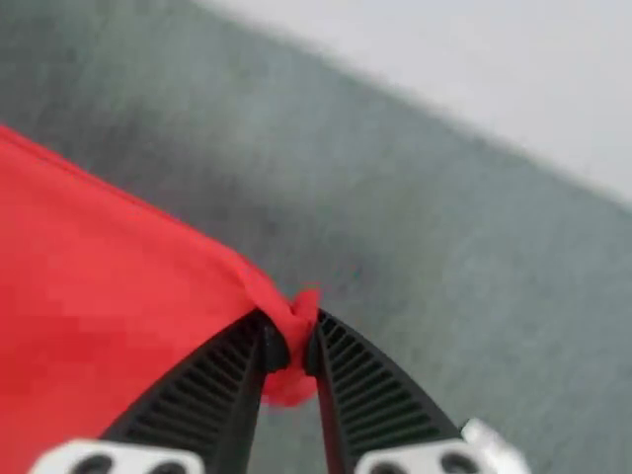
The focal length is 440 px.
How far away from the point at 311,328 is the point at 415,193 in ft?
0.76

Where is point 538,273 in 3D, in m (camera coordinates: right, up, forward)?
(0.174, -0.029, 0.364)

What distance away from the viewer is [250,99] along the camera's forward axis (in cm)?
30.5

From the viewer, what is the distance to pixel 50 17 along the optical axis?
0.27m

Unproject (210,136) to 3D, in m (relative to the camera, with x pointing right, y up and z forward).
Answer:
(-0.073, 0.065, 0.286)

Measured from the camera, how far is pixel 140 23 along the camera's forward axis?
0.29 metres

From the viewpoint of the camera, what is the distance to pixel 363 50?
0.33 metres

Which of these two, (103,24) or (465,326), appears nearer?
(103,24)

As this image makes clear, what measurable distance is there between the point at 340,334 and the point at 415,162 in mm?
250

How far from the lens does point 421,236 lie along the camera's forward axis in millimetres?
329

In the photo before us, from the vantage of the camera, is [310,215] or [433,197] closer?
[310,215]

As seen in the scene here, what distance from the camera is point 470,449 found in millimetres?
76

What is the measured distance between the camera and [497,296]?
1.122 ft

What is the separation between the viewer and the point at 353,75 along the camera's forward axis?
1.130 feet

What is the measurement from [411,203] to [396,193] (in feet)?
0.05

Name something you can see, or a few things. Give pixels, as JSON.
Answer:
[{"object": "shirt", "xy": [99, 306]}]

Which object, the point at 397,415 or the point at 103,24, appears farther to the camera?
the point at 103,24

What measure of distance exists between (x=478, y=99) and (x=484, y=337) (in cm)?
18.5
